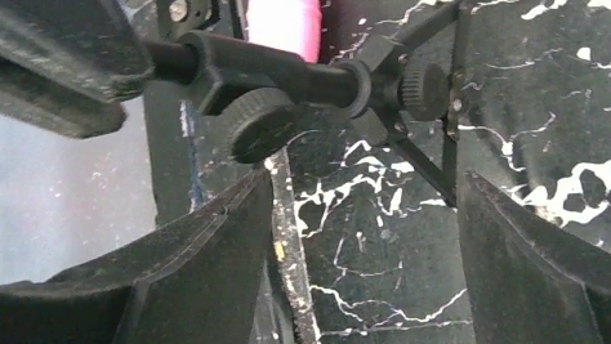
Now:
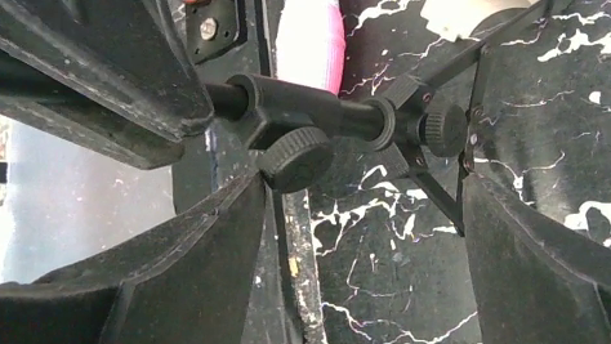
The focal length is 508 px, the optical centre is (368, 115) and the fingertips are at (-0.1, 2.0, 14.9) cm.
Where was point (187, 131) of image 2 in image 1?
[119, 89]
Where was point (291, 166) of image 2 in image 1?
[251, 129]
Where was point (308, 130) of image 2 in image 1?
[268, 91]
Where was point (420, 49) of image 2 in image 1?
[399, 15]
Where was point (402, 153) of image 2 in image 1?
[380, 119]
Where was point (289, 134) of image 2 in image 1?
[246, 95]
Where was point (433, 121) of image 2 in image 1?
[411, 82]
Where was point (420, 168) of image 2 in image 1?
[400, 134]
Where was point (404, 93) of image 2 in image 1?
[378, 54]
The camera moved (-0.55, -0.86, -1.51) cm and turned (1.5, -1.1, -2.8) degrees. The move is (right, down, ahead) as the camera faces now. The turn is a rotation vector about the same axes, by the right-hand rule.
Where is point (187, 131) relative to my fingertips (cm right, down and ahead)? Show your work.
Same point in image 1: (119, 89)
Lens distortion: small
With the camera's turn undone = (119, 89) rotated by (-1.5, 1.1, 2.8) degrees = (133, 91)
Disparity in x = 133 − 187 = -54 px
Pixels from centre = 133 − 368 = -235 px
Depth = (focal length × move right − pixels from centre × move ahead) / disparity = (508 × (-0.55) − (-235) × (-1.51)) / (-54) = (-279.4 − 354.85) / (-54) = -634.25 / (-54) = 11.7 cm
Right of the camera = (x − centre x) × depth / focal length = (187 − 368) × 11.7 / 508 = -4.2 cm
Down from the camera = (y − centre y) × depth / focal length = (131 − 115) × 11.7 / 508 = 0.4 cm
From the fingertips = (right, down, depth) − fingertips = (-4.2, 0.4, 11.7) − (-0.1, 2.0, 14.9) = (-4.1, -1.6, -3.2) cm
Between the fingers? no
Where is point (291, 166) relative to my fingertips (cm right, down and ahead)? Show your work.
Same point in image 1: (251, 129)
Lens distortion: small
With the camera's turn undone = (251, 129) rotated by (-1.5, 1.1, 2.8) degrees = (260, 137)
Disparity in x = 260 − 291 = -31 px
Pixels from centre = 260 − 368 = -108 px
Depth = (focal length × move right − pixels from centre × move ahead) / disparity = (508 × (-0.55) − (-108) × (-1.51)) / (-31) = (-279.4 − 163.08) / (-31) = -442.48 / (-31) = 14.3 cm
Right of the camera = (x − centre x) × depth / focal length = (291 − 368) × 14.3 / 508 = -2.2 cm
Down from the camera = (y − centre y) × depth / focal length = (166 − 115) × 14.3 / 508 = 1.4 cm
From the fingertips = (right, down, depth) − fingertips = (-2.2, 1.4, 14.3) − (-0.1, 2.0, 14.9) = (-2.1, -0.6, -0.6) cm
Between the fingers? maybe
